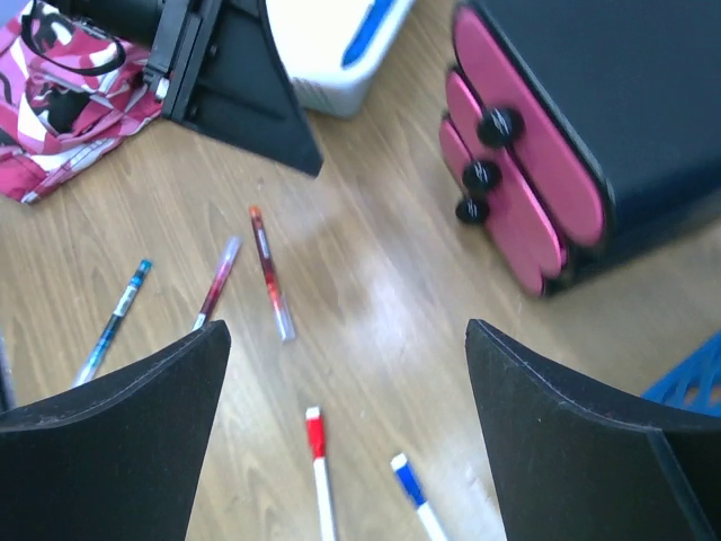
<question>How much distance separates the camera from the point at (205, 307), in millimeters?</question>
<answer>Depth: 420 millimeters.</answer>
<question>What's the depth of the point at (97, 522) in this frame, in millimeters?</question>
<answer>Approximately 77 millimeters.</answer>
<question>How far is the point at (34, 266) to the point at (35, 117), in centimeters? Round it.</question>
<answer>That's roughly 15 centimeters.</answer>
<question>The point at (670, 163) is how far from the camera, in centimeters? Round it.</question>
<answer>Around 23 centimeters.</answer>
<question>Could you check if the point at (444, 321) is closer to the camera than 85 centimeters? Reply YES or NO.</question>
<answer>YES</answer>
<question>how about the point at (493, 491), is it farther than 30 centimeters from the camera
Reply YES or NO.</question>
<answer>YES</answer>
